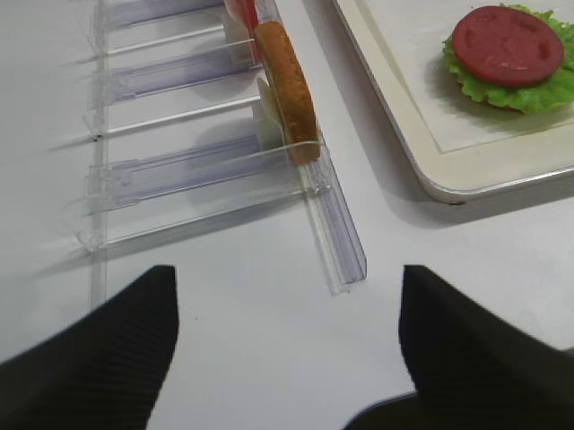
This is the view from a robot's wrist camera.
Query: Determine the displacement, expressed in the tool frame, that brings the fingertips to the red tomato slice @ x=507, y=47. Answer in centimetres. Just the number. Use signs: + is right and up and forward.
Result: [+17.5, +5.1, +26.3]
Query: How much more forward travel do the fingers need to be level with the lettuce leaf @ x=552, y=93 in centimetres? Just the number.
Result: 23.2
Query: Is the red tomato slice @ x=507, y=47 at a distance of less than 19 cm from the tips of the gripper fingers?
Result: No.
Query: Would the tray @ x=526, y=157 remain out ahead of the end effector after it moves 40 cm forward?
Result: No.
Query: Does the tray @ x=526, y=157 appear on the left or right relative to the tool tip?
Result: right
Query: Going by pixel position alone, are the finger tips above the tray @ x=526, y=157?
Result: No.
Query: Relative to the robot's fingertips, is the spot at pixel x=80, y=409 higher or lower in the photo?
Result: Lower.
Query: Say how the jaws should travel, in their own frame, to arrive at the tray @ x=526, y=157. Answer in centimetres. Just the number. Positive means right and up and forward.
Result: [+17.2, -2.0, +20.0]
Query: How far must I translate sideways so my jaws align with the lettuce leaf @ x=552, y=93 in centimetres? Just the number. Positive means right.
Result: +19.9
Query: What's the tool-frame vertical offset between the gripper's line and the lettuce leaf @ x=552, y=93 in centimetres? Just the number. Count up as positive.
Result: +2.0
